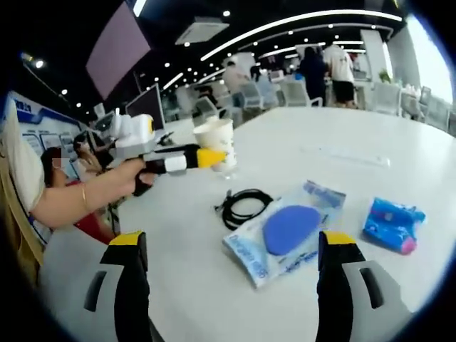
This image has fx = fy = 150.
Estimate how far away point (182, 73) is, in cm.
397.1
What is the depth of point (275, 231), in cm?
22.3
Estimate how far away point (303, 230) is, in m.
0.208
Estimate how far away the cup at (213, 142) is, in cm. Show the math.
True size ≈ 5.6 cm
Edges: (199, 144), (233, 141)
Size in the image = √((233 − 199)² + (144 − 141)²) = 34 px
Depth = focal length × true size / size in the image = 150 × 5.6 / 34 = 24.7 cm
